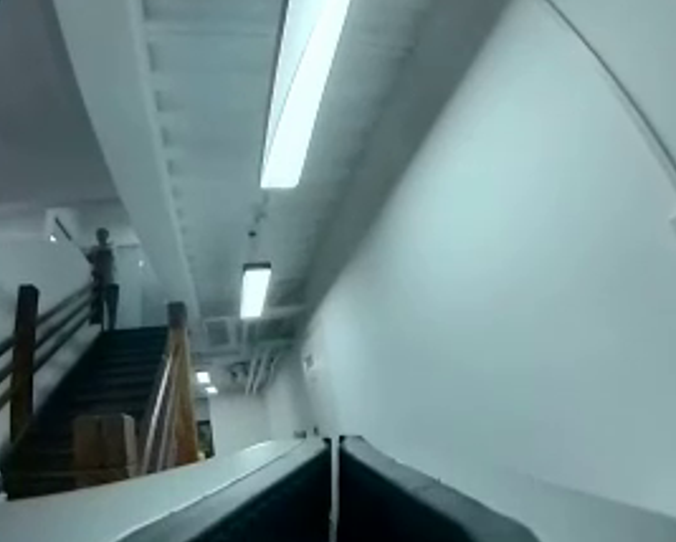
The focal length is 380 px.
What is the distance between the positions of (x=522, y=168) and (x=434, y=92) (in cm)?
58.7

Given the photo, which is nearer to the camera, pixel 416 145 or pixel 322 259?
pixel 416 145

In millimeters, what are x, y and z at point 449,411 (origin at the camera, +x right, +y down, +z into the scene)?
(475, 601, 1556)

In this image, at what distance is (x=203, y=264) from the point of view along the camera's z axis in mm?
3089

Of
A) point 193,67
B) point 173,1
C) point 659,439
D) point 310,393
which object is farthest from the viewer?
point 310,393

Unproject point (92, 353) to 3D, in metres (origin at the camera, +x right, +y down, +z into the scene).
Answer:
(-2.822, 0.973, 3.914)

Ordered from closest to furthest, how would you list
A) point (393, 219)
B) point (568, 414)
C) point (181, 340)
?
1. point (568, 414)
2. point (393, 219)
3. point (181, 340)

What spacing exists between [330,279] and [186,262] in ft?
3.70

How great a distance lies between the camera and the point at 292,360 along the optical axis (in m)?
4.64

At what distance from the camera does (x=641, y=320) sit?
738 mm

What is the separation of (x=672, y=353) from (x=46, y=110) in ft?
13.66

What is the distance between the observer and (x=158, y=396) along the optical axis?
1.88 metres

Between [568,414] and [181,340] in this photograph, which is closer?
[568,414]

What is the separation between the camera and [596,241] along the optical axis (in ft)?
2.77

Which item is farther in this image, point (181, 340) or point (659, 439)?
point (181, 340)

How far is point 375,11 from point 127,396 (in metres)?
3.67

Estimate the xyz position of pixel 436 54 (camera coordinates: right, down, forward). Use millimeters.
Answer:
(397, -858, 1365)

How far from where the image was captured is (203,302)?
386.1 cm

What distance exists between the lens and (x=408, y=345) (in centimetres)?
186.5

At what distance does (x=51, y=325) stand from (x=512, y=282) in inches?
161.03

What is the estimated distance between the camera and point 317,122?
188.2 cm

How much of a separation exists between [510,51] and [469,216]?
570mm

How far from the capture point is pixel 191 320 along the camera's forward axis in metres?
3.76
